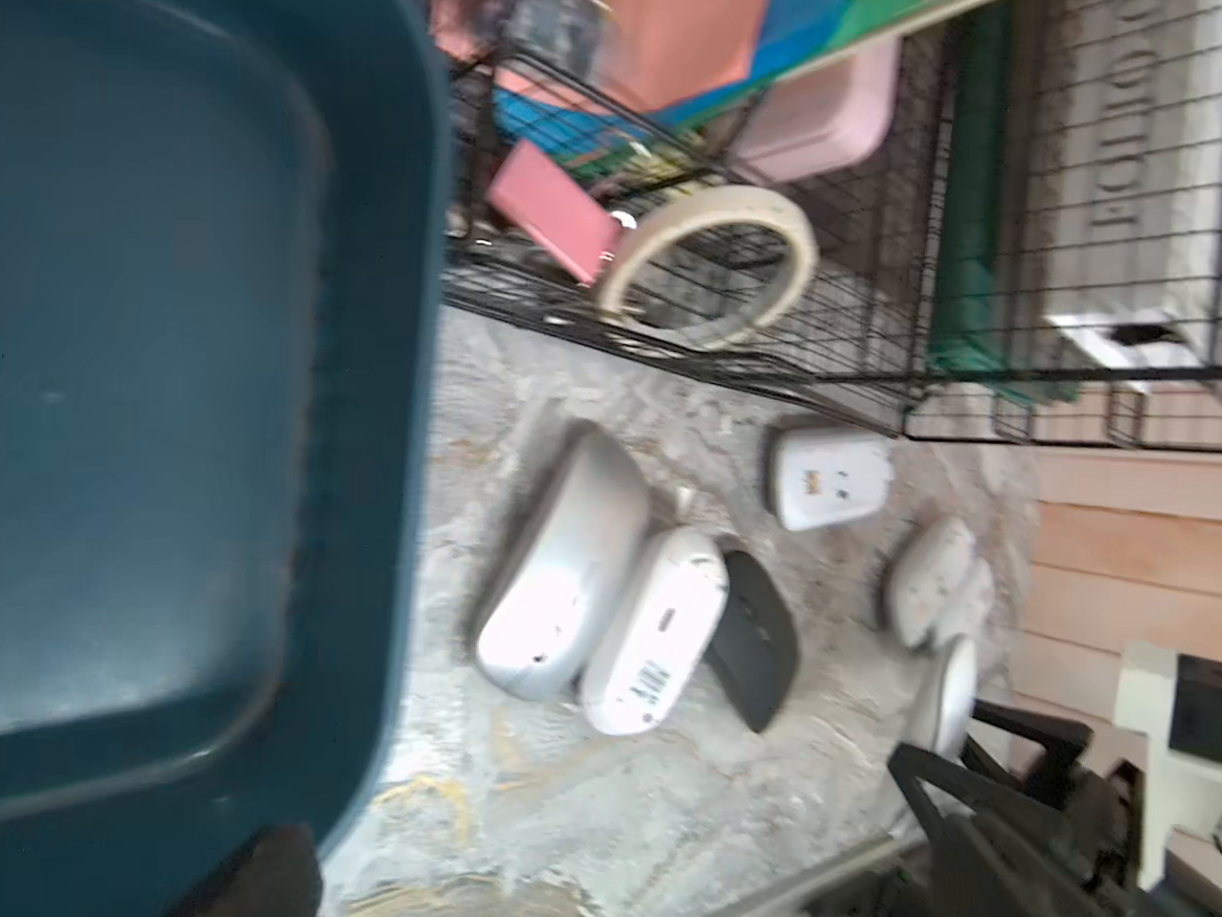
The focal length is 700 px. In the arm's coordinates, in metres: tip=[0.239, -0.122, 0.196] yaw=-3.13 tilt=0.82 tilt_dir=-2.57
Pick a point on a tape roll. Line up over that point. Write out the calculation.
Tape roll: pixel (729, 205)
Going straight down, the gripper lands at: (248, 582)
Offset right in the image ≈ 0.142 m
Offset up in the image ≈ 0.119 m
Image right, in the arm's axes = (cos(yaw), sin(yaw)) = (cos(-3.13), sin(-3.13)) = (-1.000, -0.012)
Image up, in the arm's axes = (-sin(yaw), cos(yaw)) = (0.012, -1.000)
Move = offset right × image right + offset up × image up = 0.142 × (-1.000, -0.012) + 0.119 × (0.012, -1.000) = (-0.141, -0.121) m
Goal = tip + move = (0.239, -0.122) + (-0.141, -0.121) = (0.098, -0.243) m
Length of the move = √((-0.141)² + (-0.121)²) = 0.186 m
Lined up already (within 0.02 m)? 0.186 ≥ 0.02, so no
